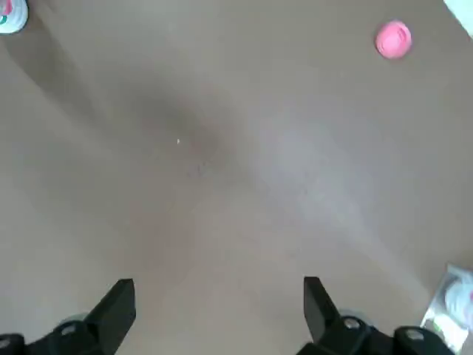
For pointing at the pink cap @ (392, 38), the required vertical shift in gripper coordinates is up.
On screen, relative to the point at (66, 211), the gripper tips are lower.
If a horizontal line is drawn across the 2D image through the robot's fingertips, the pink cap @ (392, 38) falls above it.
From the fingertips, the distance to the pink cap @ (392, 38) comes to 394 millimeters.
